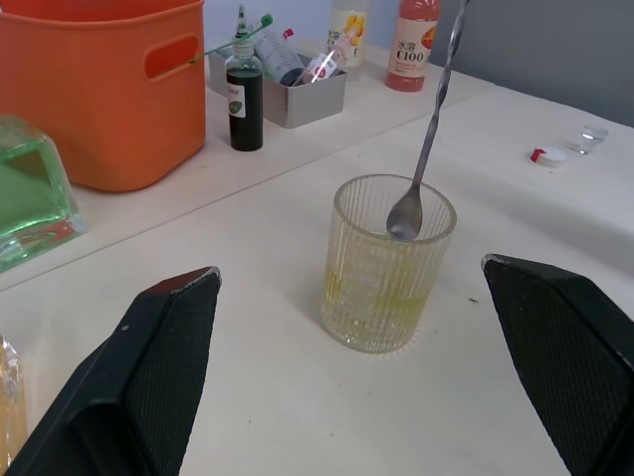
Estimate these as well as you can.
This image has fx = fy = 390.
| distance camera to the dark vial @ (244, 94) | 16in |
| farther-by point (166, 19) vs point (28, 400) | 4in |
| point (151, 89) depth | 13in |
| depth at point (168, 153) | 15in |
| point (105, 137) vs point (216, 194) closest | Point (105, 137) |
| point (199, 90) range from camera | 15in |
| point (216, 194) ↔ point (199, 90) distance | 4in |
| distance point (105, 137) to the dark vial @ (244, 94) | 6in |
